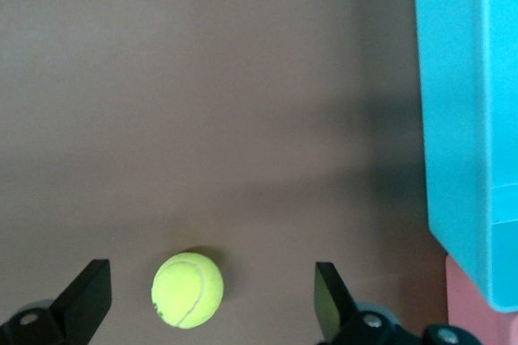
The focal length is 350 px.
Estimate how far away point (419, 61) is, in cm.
30.7
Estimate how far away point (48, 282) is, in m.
0.354
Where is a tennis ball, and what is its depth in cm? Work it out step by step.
Pixel: (187, 289)
Endpoints: (162, 265), (212, 315)
Apparent size = sqrt((212 - 162)^2 + (315 - 265)^2) = 71 px
Actual size: about 6.2 cm
Distance = focal length * actual size / apparent size = 350 * 6.2 / 71 = 30.6 cm
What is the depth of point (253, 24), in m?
0.301
